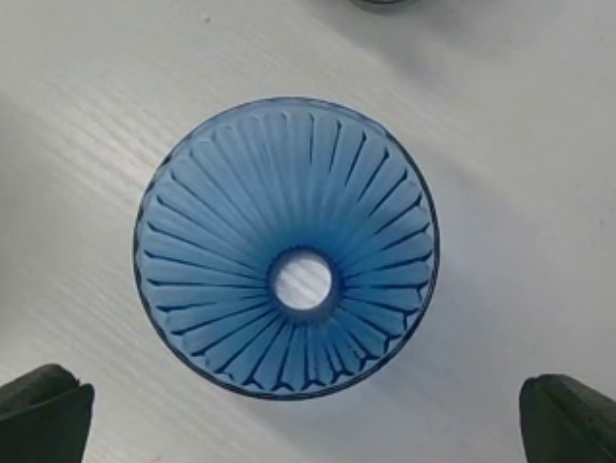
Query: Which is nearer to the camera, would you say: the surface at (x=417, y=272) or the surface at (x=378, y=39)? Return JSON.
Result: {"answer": "surface at (x=417, y=272)"}
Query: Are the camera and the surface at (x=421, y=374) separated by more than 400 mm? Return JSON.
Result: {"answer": false}
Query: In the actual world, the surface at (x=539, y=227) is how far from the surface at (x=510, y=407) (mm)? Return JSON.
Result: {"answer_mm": 74}
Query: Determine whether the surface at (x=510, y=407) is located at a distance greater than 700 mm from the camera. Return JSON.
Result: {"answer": false}
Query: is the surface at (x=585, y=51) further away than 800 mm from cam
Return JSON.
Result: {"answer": false}
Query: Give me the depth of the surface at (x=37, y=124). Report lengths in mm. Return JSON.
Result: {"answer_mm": 332}
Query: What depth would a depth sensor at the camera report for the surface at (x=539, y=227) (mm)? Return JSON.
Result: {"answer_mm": 309}
